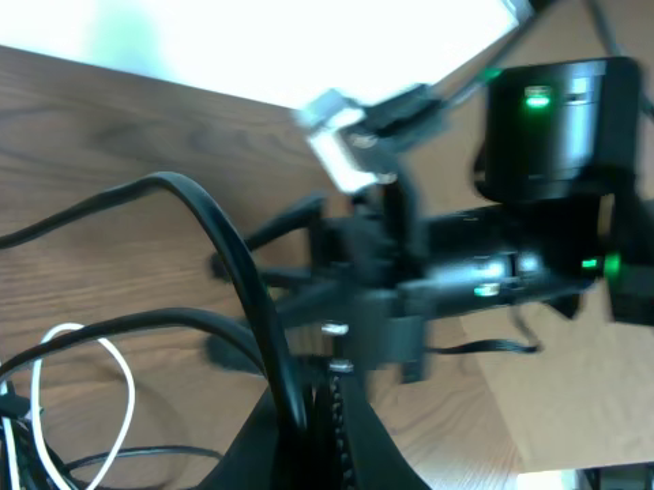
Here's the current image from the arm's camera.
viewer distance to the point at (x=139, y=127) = 0.521 metres.
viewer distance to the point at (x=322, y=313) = 0.181 metres.
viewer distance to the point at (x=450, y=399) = 0.812 metres.
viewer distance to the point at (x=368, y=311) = 0.181 metres.
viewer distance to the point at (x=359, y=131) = 0.178 metres.
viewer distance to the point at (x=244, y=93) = 0.697 metres.
